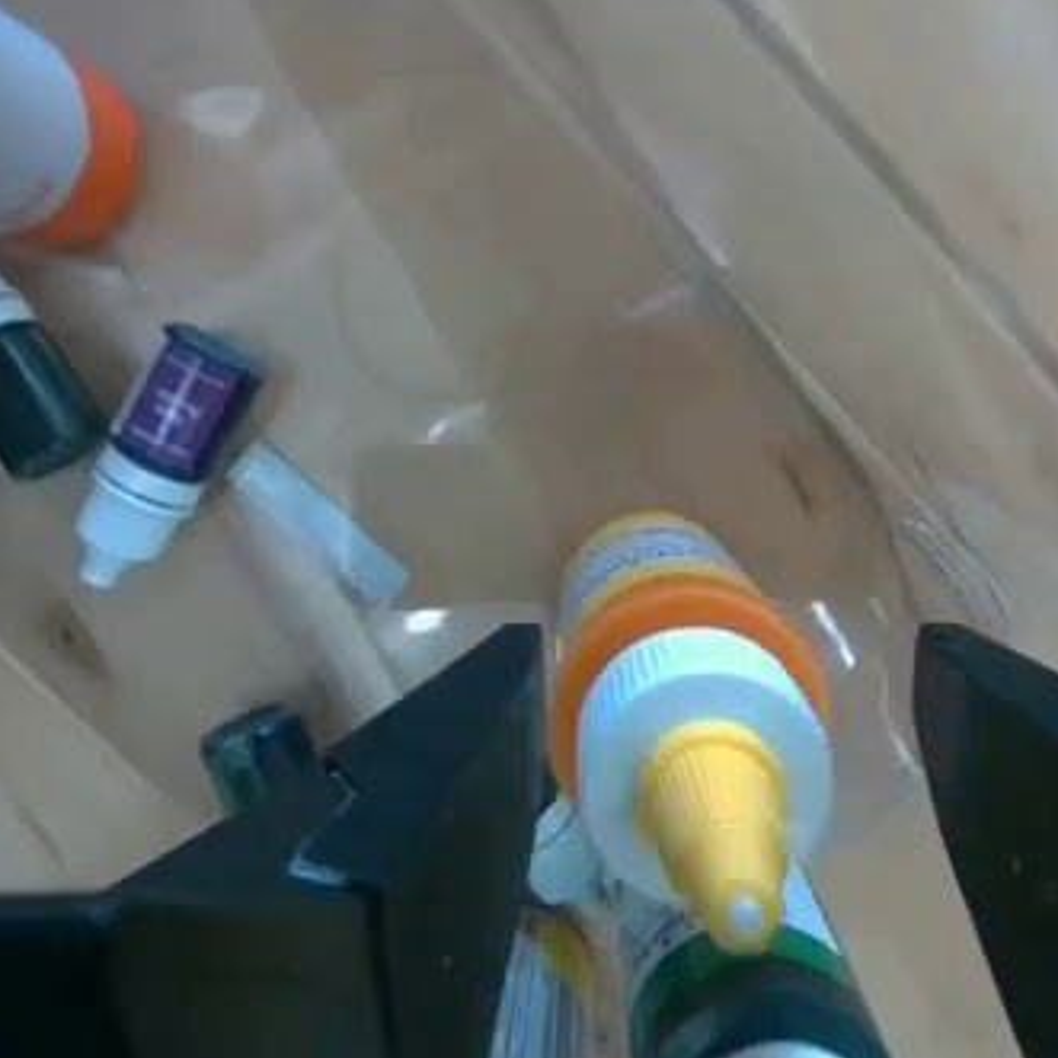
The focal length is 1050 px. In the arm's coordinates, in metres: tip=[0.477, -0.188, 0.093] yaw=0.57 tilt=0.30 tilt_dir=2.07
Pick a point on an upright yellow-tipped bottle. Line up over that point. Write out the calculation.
Upright yellow-tipped bottle: pixel (698, 755)
Where the gripper would land: (753, 684)
Offset right in the image ≈ -0.006 m
Offset up in the image ≈ -0.006 m
Image right, in the arm's axes = (cos(yaw), sin(yaw)) = (cos(0.57), sin(0.57)) = (0.842, 0.540)
Image up, in the arm's axes = (-sin(yaw), cos(yaw)) = (-0.540, 0.842)
Move = offset right × image right + offset up × image up = -0.006 × (0.842, 0.540) + (-0.006) × (-0.540, 0.842) = (-0.002, -0.008) m
Target = tip + move = (0.477, -0.188) + (-0.002, -0.008) = (0.475, -0.196) m
Distance to move = √((-0.002)² + (-0.008)²) = 0.008 m
Lined up before moving (within 0.02 m)? 0.008 < 0.02, so yes
